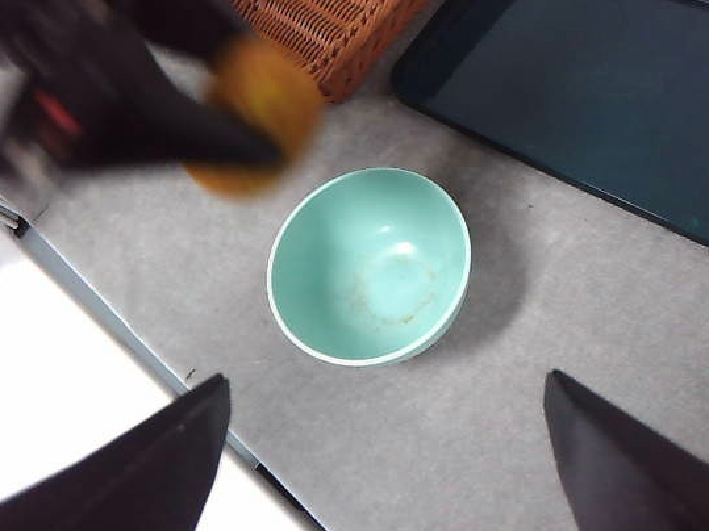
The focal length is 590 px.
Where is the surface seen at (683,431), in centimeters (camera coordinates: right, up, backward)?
(16.6, -8.4, -29.5)

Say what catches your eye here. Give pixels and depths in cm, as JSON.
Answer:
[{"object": "dark flat tray", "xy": [613, 82], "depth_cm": 37.8}]

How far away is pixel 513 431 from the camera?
324 mm

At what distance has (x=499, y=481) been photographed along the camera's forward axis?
31.7 cm

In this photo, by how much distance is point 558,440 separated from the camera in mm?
111

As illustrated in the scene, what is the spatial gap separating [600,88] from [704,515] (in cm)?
36.3

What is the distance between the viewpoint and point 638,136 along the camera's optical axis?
0.358 metres

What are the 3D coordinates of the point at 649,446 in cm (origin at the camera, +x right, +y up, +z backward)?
(4.4, -2.7, -8.8)

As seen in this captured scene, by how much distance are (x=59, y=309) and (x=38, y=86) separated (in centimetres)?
33.2

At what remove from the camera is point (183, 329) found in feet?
1.392

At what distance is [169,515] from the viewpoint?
0.322ft

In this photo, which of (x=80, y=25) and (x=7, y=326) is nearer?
(x=80, y=25)

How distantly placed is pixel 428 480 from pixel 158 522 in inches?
10.14

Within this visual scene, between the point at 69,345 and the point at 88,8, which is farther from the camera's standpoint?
the point at 69,345

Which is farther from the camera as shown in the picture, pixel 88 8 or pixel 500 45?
pixel 500 45

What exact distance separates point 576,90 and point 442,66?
9.9cm

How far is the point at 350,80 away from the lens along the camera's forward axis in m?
0.437

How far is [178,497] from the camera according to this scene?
0.331ft
